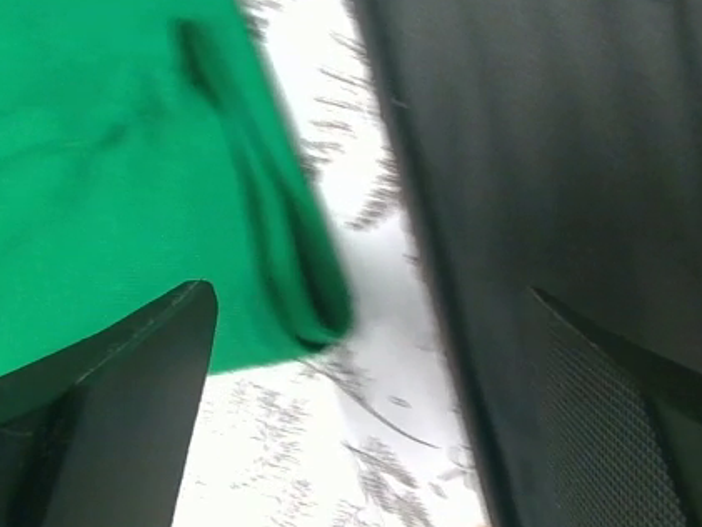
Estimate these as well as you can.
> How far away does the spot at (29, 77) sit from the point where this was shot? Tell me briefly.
Its depth is about 0.188 metres.
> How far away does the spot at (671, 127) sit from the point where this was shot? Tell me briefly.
Its depth is about 0.141 metres.
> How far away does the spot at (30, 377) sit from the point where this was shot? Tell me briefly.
Its depth is about 0.093 metres.
